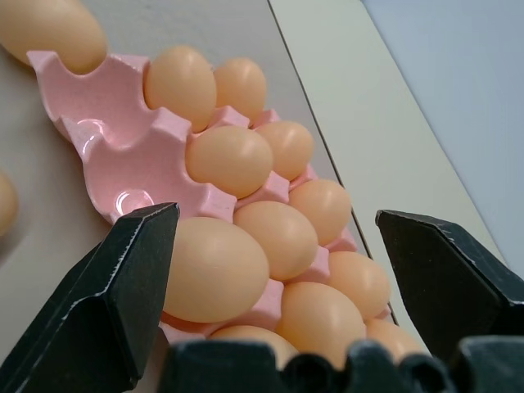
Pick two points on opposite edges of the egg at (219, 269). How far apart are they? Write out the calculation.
Real size ≈ 3.6 cm
Opposite edges: (211, 322), (227, 222)
Size in the image = √((227 - 211)² + (322 - 222)²) = 101 px
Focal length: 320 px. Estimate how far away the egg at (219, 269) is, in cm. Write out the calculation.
Distance from the camera = focal length × real size / size in the image = 320 × 3.6 / 101 = 11.4 cm
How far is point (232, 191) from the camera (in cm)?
15.7
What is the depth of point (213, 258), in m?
0.111
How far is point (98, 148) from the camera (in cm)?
12.8
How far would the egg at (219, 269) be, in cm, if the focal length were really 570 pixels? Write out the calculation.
Distance from the camera = focal length × real size / size in the image = 570 × 3.6 / 101 = 20.3 cm
